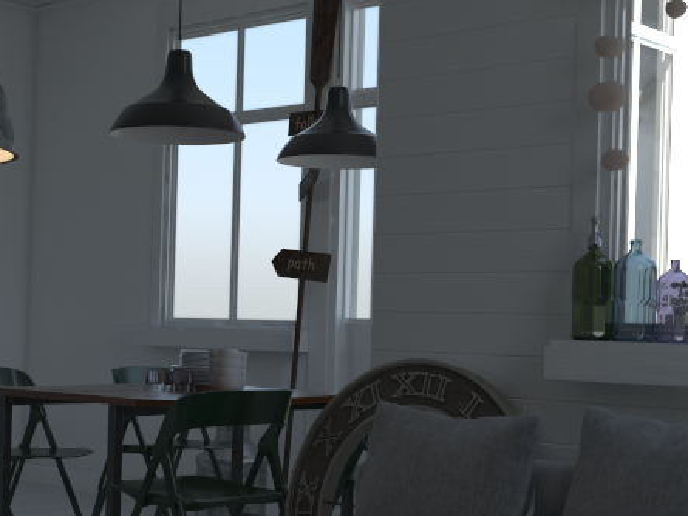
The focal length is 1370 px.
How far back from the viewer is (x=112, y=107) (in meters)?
9.95

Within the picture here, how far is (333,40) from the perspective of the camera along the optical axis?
8.57 meters

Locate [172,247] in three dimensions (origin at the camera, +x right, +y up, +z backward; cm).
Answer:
(-120, 7, -953)

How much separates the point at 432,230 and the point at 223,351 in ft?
4.85

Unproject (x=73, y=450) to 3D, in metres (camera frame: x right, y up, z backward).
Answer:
(-1.37, -0.98, -6.84)

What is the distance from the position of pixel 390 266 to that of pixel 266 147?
12.7ft

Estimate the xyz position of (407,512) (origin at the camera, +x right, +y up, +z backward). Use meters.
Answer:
(0.20, -0.80, -4.31)

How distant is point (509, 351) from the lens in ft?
16.2

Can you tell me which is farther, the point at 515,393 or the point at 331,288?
the point at 331,288

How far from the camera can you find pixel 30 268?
10464mm

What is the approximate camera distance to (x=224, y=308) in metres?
9.19

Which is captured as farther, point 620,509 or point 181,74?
point 181,74

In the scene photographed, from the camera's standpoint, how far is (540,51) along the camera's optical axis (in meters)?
4.92

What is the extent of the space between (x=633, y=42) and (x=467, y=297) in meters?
1.05

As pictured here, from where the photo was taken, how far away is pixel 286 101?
894cm

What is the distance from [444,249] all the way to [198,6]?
480 centimetres

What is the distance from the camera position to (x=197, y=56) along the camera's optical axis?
31.2 ft

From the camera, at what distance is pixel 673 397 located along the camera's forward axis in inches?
178

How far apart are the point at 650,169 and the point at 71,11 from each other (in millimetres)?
6579

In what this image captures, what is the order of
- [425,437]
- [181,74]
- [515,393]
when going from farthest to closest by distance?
[181,74], [515,393], [425,437]

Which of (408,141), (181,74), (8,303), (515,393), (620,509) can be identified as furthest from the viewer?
(8,303)

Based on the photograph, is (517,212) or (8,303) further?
(8,303)

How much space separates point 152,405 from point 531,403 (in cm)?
163
